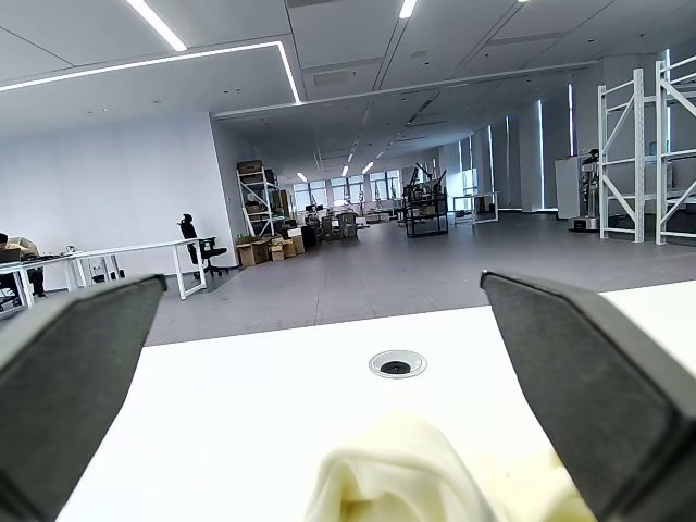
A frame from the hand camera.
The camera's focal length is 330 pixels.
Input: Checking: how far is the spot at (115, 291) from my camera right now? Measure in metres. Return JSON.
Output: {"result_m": 0.075}
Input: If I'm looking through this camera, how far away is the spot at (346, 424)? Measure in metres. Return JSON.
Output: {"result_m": 0.286}
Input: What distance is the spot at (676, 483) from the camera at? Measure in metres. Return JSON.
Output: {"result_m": 0.045}
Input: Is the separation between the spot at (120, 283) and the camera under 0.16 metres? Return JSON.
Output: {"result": true}
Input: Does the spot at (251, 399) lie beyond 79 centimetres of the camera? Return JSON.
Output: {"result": false}
